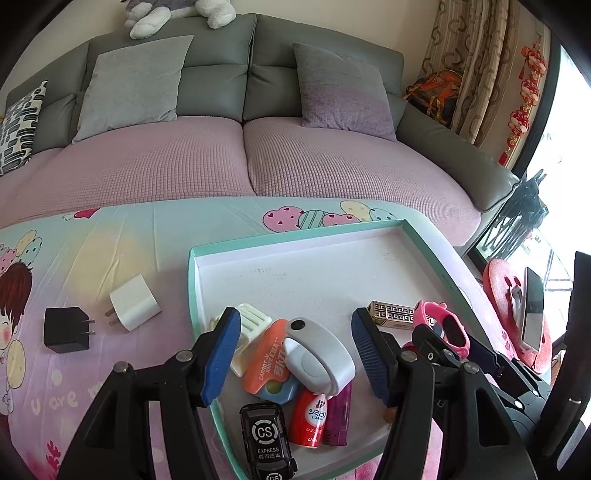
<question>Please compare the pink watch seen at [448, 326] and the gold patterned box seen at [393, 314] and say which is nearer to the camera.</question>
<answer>the pink watch</answer>
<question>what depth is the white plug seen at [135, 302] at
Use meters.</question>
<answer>roughly 0.166 m</answer>
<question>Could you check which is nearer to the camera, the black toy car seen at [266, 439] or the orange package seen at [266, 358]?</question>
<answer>the black toy car</answer>
